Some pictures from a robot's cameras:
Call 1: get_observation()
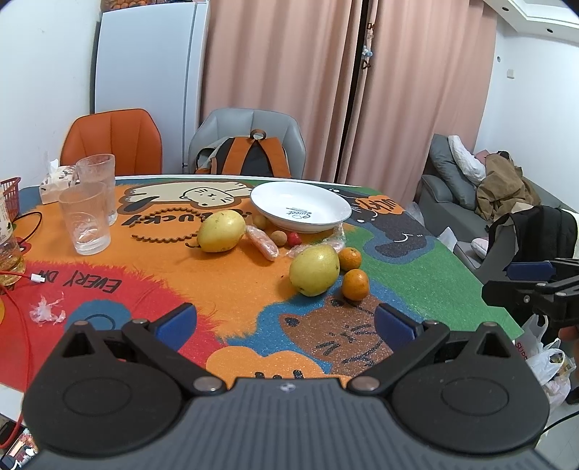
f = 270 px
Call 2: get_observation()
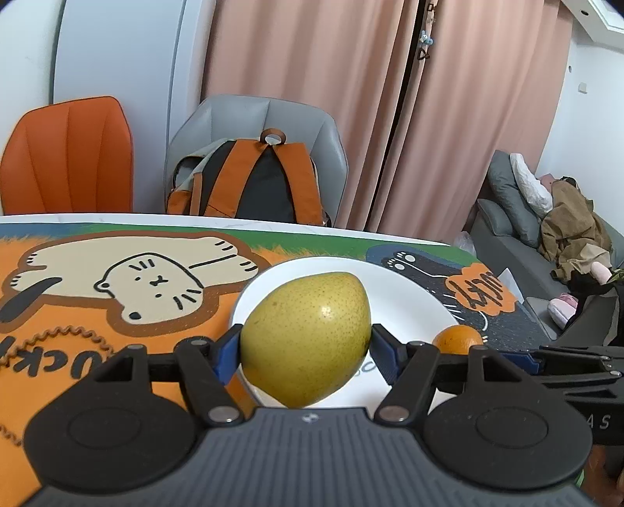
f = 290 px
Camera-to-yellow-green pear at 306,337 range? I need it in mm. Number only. 114
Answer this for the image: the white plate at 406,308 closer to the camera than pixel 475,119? yep
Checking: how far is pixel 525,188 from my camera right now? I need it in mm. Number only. 1561
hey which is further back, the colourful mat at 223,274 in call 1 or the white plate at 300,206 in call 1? white plate
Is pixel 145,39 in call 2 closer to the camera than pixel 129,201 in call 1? nope
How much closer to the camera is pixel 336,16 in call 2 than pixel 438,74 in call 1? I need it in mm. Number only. 586
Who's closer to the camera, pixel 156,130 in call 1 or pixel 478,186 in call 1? pixel 156,130 in call 1
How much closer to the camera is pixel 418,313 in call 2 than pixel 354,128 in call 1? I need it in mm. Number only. 1458
